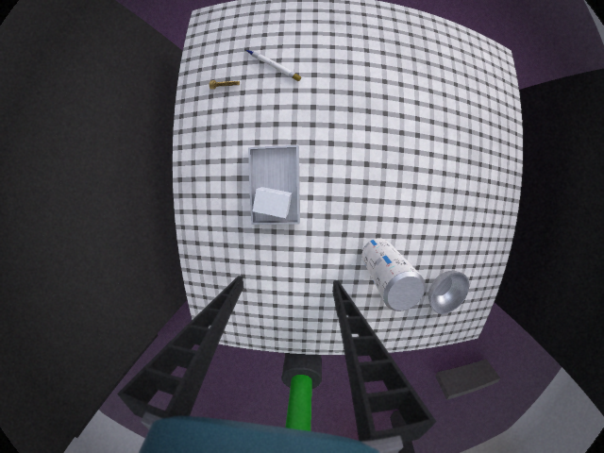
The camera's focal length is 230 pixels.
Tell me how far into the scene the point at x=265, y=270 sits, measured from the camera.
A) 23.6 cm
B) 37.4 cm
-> B
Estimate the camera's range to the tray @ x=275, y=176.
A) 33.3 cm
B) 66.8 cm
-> A
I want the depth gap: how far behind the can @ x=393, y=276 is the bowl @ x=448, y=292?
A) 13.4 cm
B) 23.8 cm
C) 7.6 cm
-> A
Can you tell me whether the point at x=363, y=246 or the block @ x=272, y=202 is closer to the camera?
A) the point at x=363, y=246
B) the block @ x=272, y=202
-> B
